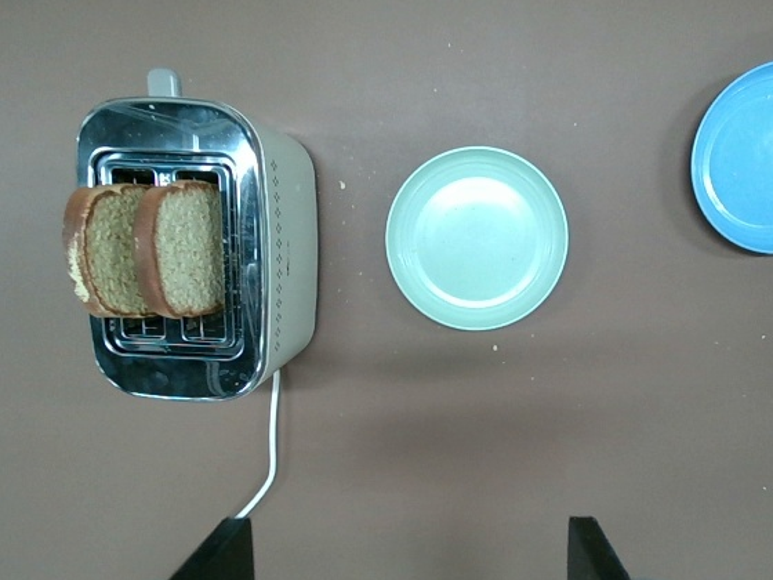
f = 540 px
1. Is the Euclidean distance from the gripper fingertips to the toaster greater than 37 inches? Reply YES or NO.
NO.
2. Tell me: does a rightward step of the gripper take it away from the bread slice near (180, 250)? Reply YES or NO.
YES.
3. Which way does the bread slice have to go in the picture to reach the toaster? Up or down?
Up.
